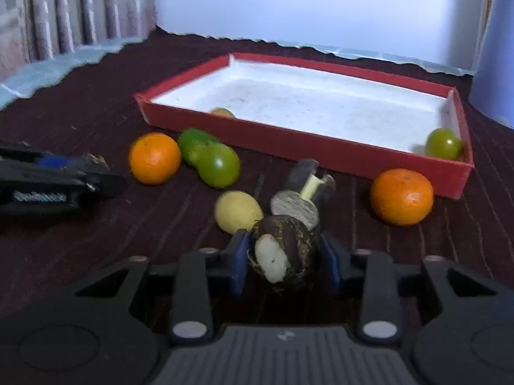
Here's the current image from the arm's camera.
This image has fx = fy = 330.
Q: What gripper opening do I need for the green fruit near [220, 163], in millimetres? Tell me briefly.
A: Just about 32 mm.
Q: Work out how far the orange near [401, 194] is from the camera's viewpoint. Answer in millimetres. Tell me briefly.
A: It's about 199 mm away.
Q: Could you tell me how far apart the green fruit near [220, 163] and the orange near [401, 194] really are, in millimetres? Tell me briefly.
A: Estimated: 128 mm.
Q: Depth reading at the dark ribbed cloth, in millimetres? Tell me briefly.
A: 199 mm or so.
